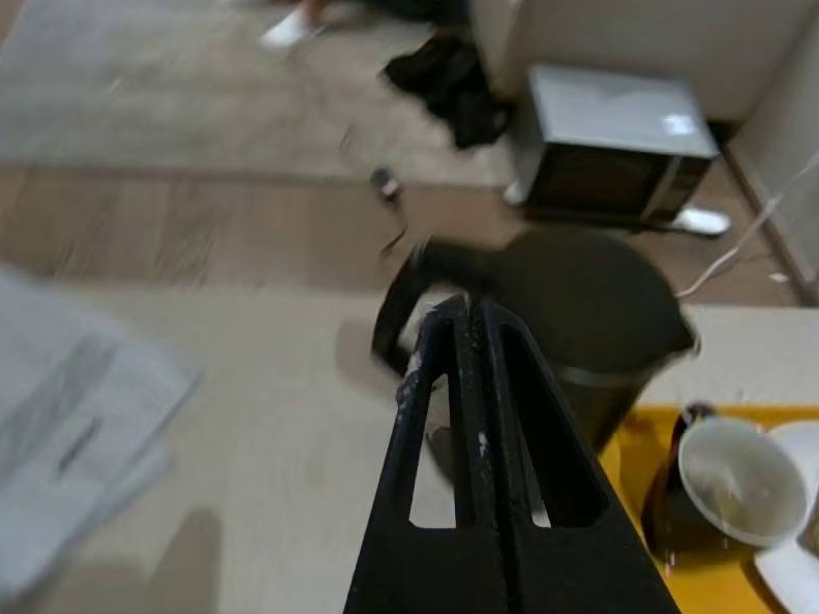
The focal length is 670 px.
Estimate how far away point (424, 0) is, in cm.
240.3
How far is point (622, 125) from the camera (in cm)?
177.6
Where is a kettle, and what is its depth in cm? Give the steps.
Position in the image: (584, 312)
Endpoints: (403, 265), (664, 367)
Size in the image = √((664 − 403)² + (367 − 265)²) = 280 px
Actual size ≈ 16.6 cm
Distance from the camera = focal length × actual size ÷ size in the image = 670 × 16.6 ÷ 280 = 39.7 cm
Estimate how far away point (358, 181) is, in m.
1.951
